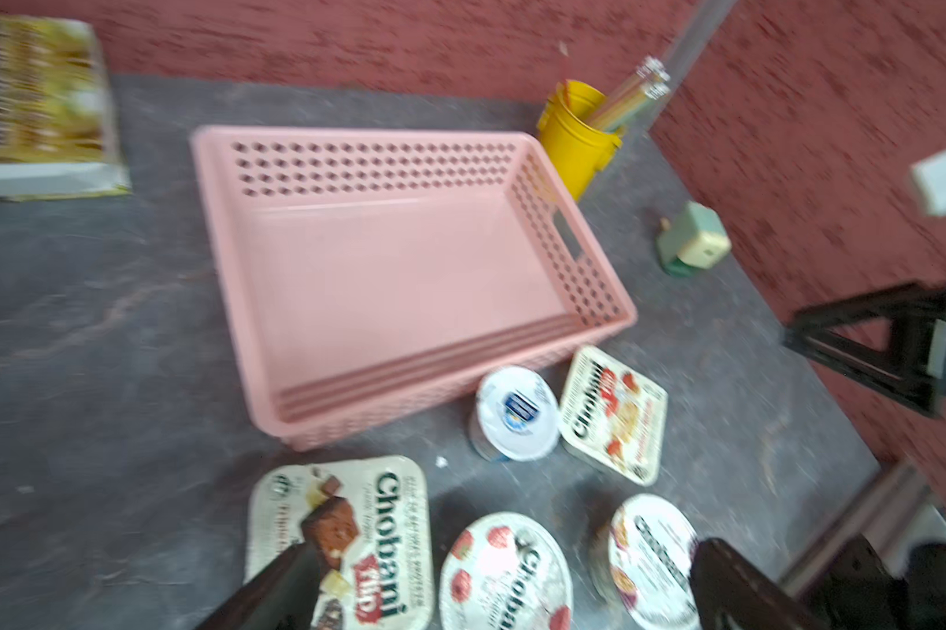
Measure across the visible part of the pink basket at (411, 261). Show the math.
Actual span ≈ 33.8 cm
Opposite edges: (223, 295), (580, 213)
Apparent span = √((580 - 223)² + (295 - 213)²) = 366 px
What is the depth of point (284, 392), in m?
0.320
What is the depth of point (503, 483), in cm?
35.6
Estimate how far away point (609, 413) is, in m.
0.383
